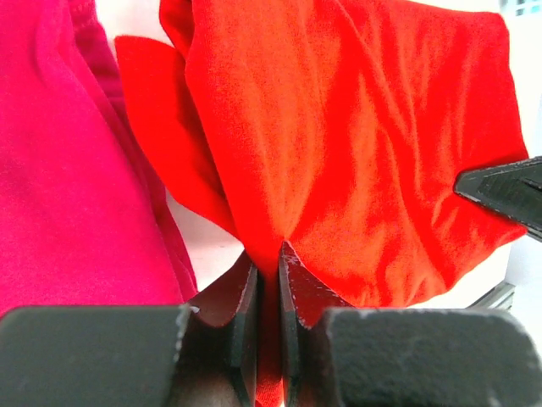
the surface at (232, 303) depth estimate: 80 mm
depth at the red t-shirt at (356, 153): 190 mm
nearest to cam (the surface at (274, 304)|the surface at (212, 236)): The surface at (274, 304)
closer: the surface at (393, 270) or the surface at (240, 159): The surface at (240, 159)
